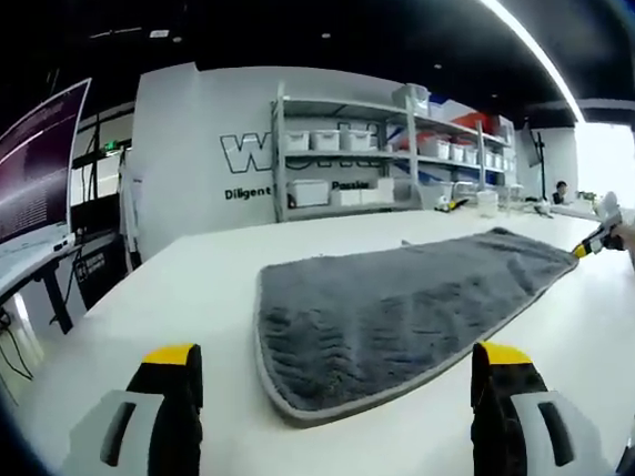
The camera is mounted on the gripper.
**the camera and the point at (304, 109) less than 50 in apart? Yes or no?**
no

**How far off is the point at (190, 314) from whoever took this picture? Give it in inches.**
10.9 in

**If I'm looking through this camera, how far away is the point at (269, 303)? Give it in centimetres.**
29.0 cm

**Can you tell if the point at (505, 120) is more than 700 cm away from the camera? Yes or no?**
no

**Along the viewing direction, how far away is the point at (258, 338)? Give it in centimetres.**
21.4 cm

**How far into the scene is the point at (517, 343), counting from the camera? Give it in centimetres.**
15.2 cm

